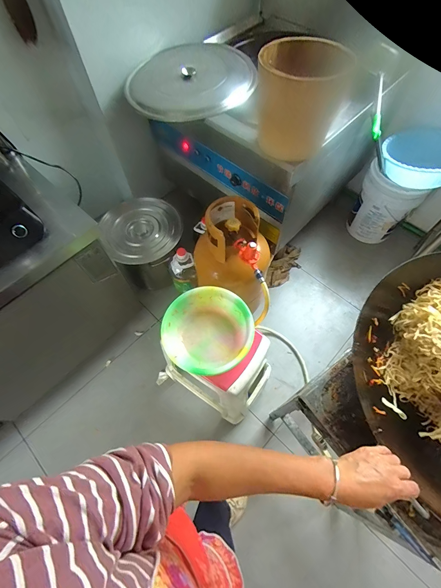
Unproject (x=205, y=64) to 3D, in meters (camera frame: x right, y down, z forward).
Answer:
(-0.064, -0.983, 1.212)

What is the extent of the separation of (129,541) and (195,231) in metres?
1.326

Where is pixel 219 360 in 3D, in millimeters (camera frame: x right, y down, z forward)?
(-5, 227, 966)

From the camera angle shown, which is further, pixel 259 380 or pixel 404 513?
pixel 259 380

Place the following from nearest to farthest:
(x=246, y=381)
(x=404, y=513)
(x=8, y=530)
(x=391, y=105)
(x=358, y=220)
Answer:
(x=8, y=530) < (x=404, y=513) < (x=246, y=381) < (x=391, y=105) < (x=358, y=220)

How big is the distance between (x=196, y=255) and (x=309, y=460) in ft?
2.900

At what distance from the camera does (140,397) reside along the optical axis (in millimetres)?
1343

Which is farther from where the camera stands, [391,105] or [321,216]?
[321,216]

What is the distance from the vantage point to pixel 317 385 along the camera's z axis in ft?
2.476

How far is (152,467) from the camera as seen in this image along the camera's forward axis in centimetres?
30.3

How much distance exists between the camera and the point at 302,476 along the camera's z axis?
0.393 m

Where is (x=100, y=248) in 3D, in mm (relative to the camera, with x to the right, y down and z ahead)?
(-402, -152, 952)

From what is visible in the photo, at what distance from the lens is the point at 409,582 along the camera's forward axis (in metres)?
1.050

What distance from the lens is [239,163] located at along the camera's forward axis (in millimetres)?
1171

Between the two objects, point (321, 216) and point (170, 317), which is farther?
point (321, 216)

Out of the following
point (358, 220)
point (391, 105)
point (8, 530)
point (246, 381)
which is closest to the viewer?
point (8, 530)

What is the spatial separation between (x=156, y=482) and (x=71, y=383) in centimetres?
133.1

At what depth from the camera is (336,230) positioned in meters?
1.838

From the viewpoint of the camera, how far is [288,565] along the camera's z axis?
1.121 metres

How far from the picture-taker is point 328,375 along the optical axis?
0.765 metres

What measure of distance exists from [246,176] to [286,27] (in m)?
1.054

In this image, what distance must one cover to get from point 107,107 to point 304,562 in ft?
6.991

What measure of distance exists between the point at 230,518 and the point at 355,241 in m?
1.619
